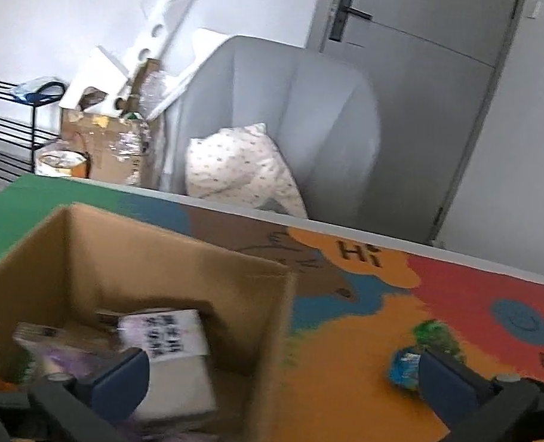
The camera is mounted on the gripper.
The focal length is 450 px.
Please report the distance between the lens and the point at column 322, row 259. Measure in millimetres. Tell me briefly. I'd say 490 mm.
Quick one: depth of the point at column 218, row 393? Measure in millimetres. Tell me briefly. Estimated at 282 mm.
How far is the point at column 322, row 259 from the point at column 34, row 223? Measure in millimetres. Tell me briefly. I'd say 316 mm.
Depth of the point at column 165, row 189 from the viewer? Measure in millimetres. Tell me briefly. Looks like 1949 mm.
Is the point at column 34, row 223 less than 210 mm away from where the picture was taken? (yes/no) No.
